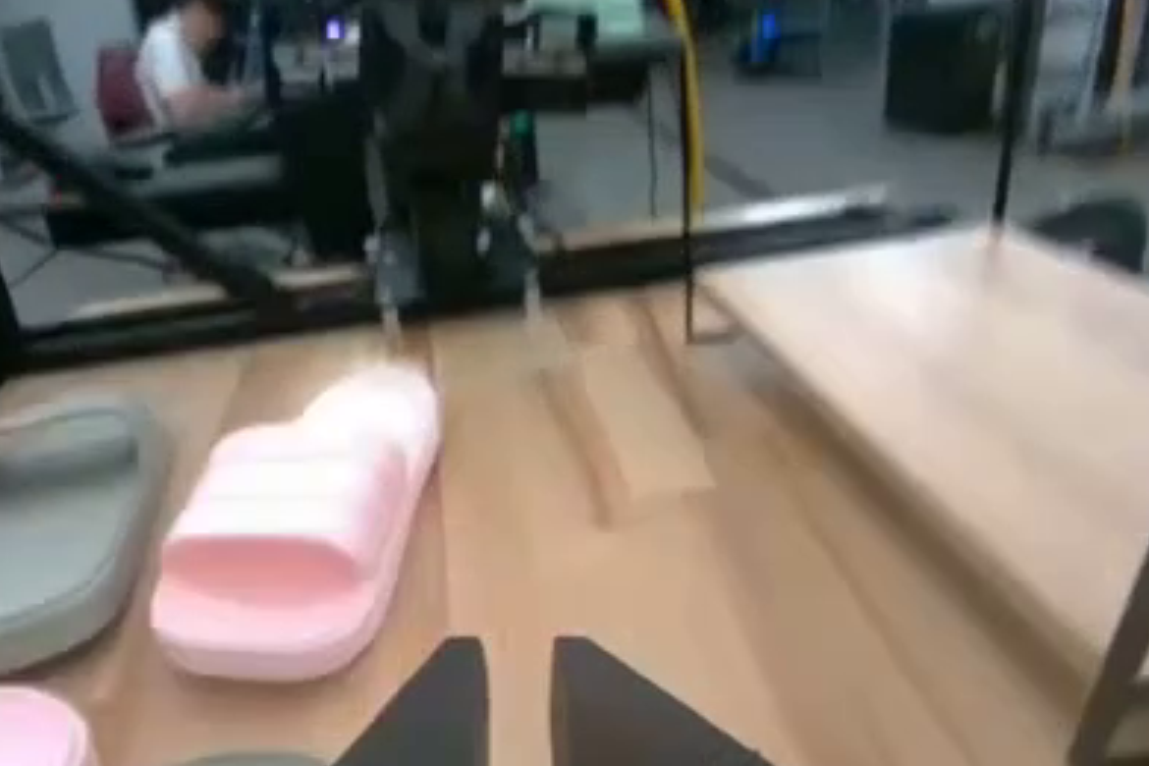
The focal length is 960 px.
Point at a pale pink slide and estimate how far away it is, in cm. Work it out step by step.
Position in the image: (284, 546)
Edge pixels: (197, 487), (402, 551)
Apparent size = √((402 − 197)² + (551 − 487)²) = 215 px
Real size ≈ 9.5 cm
Depth = focal length × real size / apparent size = 960 × 9.5 / 215 = 42.4 cm
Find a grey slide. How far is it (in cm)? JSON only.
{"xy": [63, 469], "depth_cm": 52.7}
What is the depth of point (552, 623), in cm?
38.9
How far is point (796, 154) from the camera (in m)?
3.759
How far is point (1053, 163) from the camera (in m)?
3.395
